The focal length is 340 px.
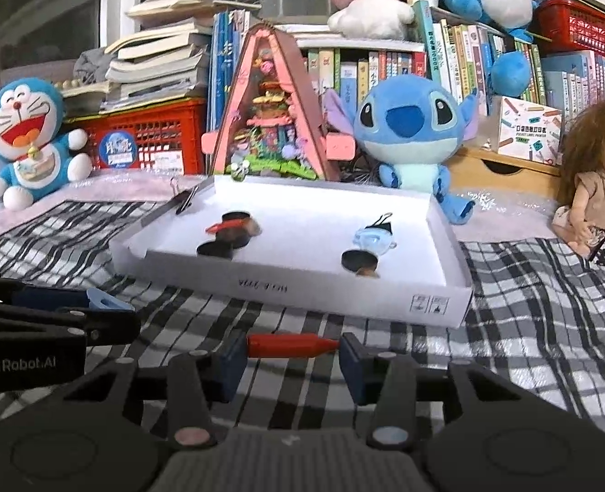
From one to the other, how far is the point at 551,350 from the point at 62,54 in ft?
3.217

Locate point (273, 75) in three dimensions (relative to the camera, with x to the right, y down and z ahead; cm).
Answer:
(-3.6, -22.2, 40.3)

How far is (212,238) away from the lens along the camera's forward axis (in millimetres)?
340

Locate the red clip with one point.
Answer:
(292, 343)

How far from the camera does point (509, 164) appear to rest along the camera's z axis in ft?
1.498

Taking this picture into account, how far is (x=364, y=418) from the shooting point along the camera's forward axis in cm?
16.1

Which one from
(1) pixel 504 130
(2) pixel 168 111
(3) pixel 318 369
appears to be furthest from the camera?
(2) pixel 168 111

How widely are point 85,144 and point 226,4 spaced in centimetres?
38.6

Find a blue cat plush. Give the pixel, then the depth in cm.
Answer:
(30, 139), 43.6 cm

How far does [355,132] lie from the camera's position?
0.434 metres

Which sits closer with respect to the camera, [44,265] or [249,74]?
[44,265]

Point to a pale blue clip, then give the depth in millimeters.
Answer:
(373,238), 331 millimeters

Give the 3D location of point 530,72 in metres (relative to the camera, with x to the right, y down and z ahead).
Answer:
(0.359, -0.274, 0.394)

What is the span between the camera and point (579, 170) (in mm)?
368

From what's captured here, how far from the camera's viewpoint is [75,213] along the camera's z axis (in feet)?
1.333

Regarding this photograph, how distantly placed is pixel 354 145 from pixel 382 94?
82 mm

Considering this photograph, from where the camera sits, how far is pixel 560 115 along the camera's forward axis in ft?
1.325

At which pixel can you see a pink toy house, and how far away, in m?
(271, 117), 0.428 m

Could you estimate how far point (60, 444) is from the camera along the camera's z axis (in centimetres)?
4.3

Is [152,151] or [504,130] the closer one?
[504,130]

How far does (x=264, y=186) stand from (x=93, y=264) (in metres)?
0.239

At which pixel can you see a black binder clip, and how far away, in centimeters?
[185,201], 37.7 centimeters
